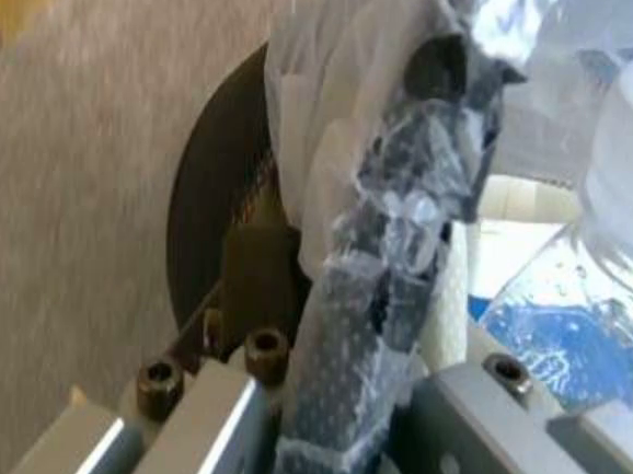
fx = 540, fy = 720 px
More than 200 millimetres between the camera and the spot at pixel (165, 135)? yep
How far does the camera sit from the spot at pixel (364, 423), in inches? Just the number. 2.8
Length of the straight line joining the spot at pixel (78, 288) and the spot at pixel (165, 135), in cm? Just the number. 11.5
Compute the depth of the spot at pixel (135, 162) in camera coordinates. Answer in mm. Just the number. 401
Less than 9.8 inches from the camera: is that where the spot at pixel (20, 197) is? nope
